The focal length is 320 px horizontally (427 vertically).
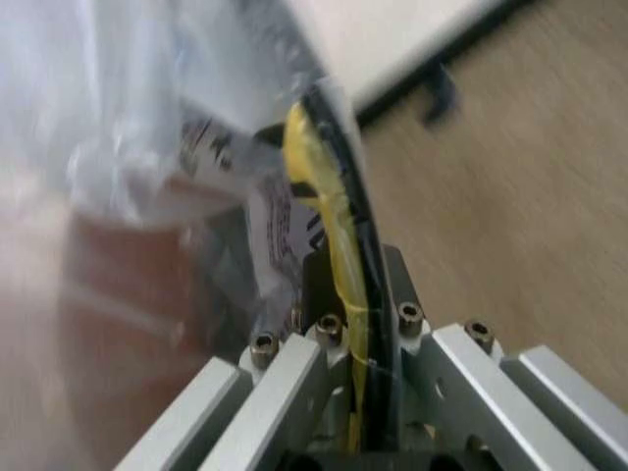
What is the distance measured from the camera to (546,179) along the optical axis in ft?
1.25

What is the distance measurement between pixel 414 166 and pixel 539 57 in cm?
18.0

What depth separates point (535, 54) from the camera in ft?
1.30

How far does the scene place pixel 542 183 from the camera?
383mm

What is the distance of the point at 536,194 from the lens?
386 mm

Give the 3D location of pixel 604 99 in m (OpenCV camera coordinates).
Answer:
(0.323, -0.114, 0.344)

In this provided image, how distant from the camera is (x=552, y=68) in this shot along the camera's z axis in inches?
14.87

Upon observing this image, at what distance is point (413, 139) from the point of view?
1.623 ft

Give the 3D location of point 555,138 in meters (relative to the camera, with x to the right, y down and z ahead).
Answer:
(0.293, -0.089, 0.375)

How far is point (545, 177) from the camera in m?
0.38

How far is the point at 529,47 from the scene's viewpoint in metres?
0.41

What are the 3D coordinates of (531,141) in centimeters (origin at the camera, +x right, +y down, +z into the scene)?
(27.6, -9.0, 39.3)

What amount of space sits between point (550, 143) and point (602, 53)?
0.08 m

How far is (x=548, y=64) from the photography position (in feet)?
1.25
